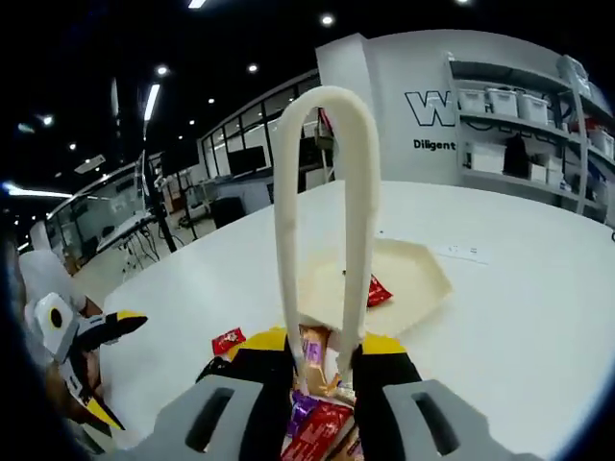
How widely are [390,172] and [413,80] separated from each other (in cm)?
131.5

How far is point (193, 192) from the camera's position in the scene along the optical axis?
158.84 inches

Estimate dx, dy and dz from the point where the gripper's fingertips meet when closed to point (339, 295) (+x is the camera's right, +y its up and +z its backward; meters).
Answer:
(0.017, -0.020, -0.142)

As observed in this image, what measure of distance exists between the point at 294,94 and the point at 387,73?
6.557 feet

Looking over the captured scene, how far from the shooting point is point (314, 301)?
0.865 ft

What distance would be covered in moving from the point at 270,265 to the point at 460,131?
6.295 ft

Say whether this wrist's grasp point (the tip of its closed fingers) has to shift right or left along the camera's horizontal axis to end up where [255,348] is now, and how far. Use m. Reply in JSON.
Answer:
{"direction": "left", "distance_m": 0.040}

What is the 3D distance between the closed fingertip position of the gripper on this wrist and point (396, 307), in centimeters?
13.6

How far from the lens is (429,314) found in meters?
0.212

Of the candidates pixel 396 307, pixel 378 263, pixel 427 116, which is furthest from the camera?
pixel 427 116

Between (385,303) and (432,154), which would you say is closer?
(385,303)

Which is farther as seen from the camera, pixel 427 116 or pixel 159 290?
pixel 427 116

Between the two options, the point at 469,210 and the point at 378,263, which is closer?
the point at 378,263

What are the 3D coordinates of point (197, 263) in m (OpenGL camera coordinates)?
(-0.297, -0.057, -0.432)

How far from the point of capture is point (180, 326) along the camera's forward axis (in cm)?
24.2

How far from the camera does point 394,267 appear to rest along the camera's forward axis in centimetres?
30.2

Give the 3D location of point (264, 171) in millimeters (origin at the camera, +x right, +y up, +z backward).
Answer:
(-727, 931, -2551)

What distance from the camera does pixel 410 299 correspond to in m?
0.236

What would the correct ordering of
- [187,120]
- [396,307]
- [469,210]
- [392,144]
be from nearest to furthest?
[396,307] < [469,210] < [392,144] < [187,120]

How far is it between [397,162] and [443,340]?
257.1 cm

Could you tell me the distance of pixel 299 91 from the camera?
304.7cm

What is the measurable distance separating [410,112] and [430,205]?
6.983 ft

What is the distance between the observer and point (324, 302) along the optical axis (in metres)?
0.262

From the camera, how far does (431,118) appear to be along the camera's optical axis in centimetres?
180.7

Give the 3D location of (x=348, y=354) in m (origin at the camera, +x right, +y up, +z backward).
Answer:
(0.014, -0.053, -0.082)

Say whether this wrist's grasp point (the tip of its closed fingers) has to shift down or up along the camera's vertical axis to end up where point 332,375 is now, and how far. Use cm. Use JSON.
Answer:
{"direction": "down", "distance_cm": 7.1}

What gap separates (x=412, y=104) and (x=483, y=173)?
1.234m
